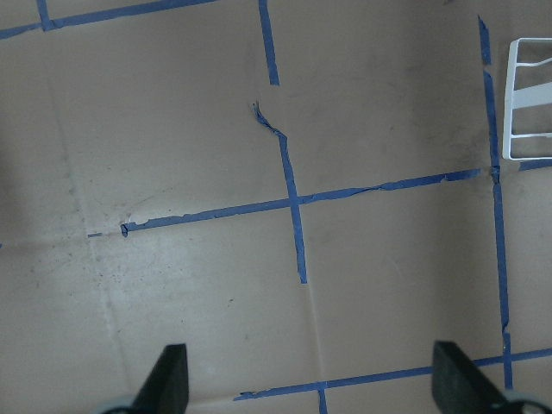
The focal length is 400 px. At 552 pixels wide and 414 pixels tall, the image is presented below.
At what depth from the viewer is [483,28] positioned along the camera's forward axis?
17.30 inches

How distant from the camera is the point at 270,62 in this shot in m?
0.446

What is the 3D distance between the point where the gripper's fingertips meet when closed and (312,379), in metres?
0.383

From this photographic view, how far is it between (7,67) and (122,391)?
0.412 metres

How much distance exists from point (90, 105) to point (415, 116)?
37.0 cm

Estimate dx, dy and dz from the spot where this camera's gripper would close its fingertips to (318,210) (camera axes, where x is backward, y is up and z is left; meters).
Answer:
(-0.312, 0.052, -0.034)

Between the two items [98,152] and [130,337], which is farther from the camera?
[130,337]

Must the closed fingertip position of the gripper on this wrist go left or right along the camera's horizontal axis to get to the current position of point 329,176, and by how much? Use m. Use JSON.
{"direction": "right", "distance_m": 0.046}

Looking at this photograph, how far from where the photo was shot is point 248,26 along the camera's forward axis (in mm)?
440

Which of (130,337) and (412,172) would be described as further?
(130,337)

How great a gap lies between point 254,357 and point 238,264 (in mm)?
123

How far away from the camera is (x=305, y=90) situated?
0.450 m

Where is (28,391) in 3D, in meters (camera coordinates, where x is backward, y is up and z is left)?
(-0.509, -0.241, 0.326)

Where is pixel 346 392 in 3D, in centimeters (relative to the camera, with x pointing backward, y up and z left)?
(-50.8, -24.1, -8.3)

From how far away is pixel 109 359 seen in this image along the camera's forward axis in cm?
50.1

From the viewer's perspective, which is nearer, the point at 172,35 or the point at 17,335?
the point at 172,35

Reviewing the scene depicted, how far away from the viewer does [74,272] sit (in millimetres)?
484

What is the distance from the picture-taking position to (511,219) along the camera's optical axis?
0.472 m

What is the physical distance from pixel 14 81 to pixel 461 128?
0.512 m

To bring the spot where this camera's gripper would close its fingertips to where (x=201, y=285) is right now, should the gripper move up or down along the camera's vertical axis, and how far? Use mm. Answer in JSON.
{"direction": "down", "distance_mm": 38}

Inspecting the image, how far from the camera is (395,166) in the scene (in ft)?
1.520

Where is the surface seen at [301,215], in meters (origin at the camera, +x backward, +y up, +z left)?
(-0.473, -0.013, -0.024)

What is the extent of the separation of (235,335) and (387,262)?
0.208 m

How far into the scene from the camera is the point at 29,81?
1.474ft

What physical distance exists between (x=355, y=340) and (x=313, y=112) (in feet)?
0.929
